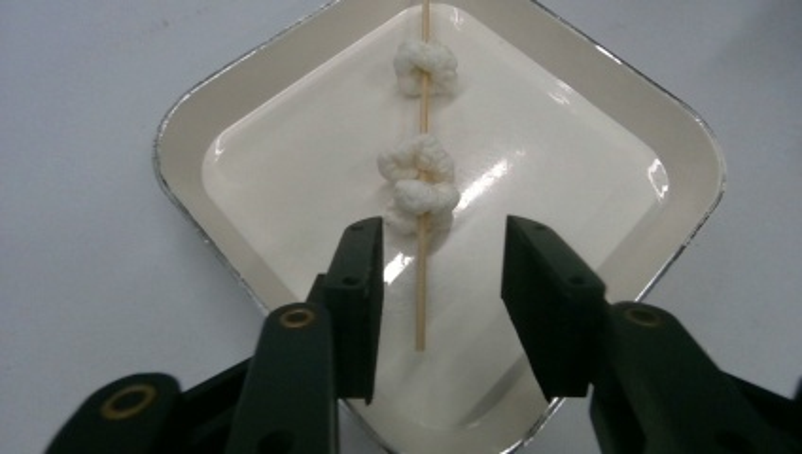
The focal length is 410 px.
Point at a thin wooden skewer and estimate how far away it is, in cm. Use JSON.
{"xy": [418, 322], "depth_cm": 12.9}
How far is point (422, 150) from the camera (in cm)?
12.7
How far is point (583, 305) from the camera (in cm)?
7.1
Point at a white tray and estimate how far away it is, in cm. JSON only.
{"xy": [585, 156], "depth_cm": 15.5}
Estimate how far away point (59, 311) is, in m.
0.13
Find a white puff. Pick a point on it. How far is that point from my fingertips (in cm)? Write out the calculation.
Where the fingertips would meet: at (436, 254), depth ≈ 11.4 cm
White puff: at (422, 57), depth ≈ 15.3 cm
Forward = object depth − fingertip depth = 15.3 − 11.4 = 3.9 cm
Right of the fingertips ≈ -0.2 cm
Down from the fingertips ≈ -7.1 cm
Straight-line distance = √(forward² + right² + down²) = √(3.9² + (-0.2)² + (-7.1)²) = 8.1 cm
